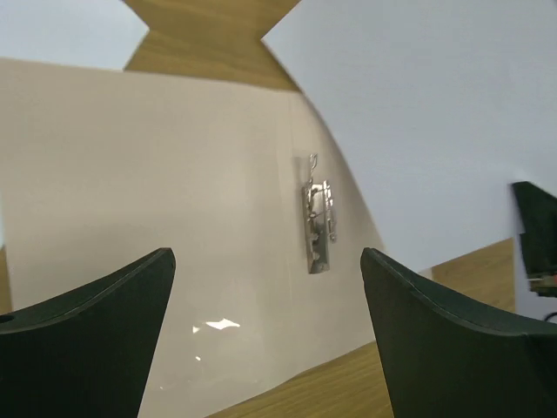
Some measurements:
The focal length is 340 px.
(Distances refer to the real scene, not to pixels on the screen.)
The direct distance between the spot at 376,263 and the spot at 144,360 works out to 9.0 cm.
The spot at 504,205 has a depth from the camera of 31.2 cm.
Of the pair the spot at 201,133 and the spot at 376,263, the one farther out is the spot at 201,133.
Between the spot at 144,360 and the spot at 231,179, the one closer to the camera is the spot at 144,360.
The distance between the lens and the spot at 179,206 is 30.3 cm.
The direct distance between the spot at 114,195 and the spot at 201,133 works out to 9.5 cm.
